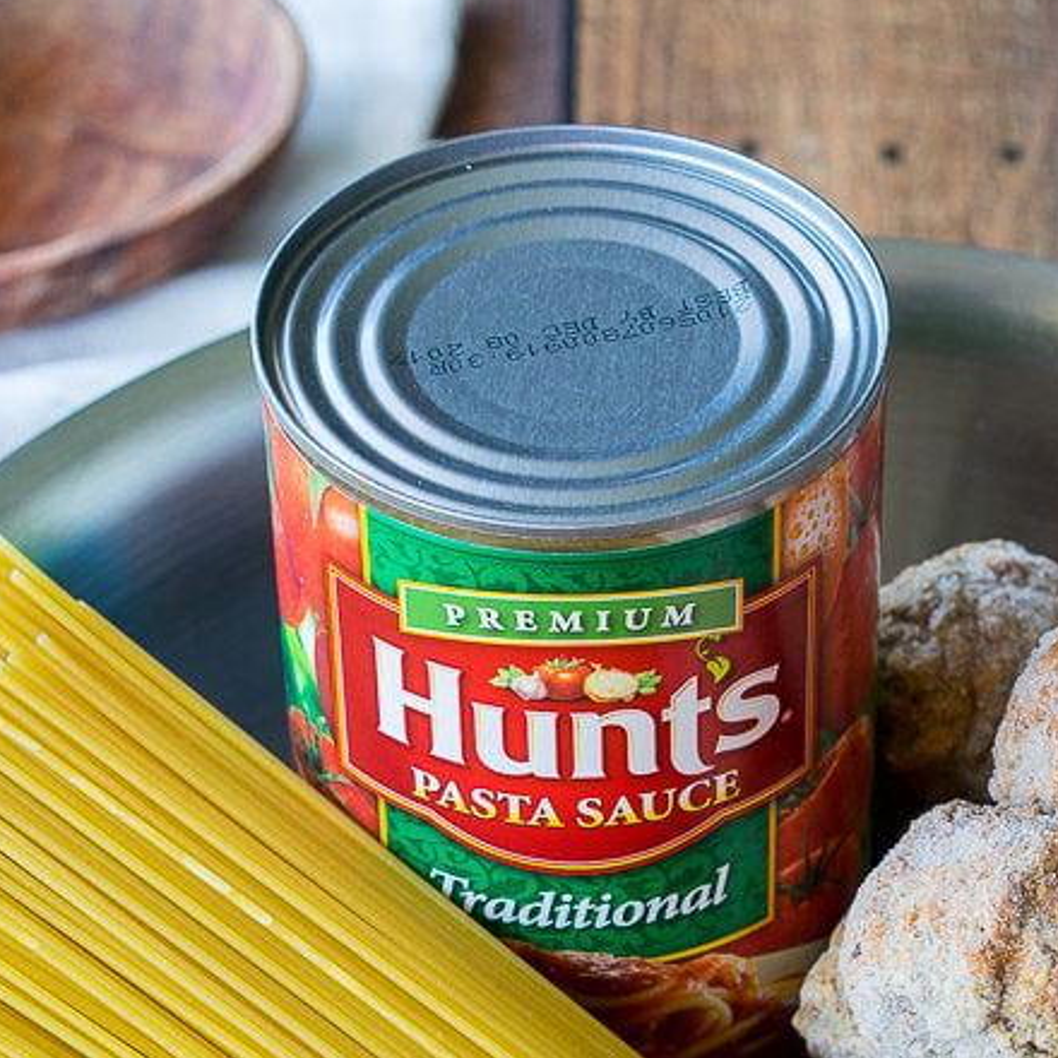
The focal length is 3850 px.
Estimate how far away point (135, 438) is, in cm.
62.1
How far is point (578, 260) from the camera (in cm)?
54.6
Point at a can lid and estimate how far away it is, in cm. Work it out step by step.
Position in the image: (571, 333)
Edges: (253, 337), (888, 333)
Span in pixels = √((888 − 253)² + (337 − 333)²) = 635 px
True span ≈ 8.8 cm
Depth = focal length × true span / span in pixels = 3850 × 8.8 / 635 = 53.4 cm
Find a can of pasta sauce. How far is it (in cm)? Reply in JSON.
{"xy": [592, 559], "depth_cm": 50.6}
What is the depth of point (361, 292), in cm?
54.0
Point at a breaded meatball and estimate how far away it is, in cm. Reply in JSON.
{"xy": [996, 958], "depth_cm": 50.9}
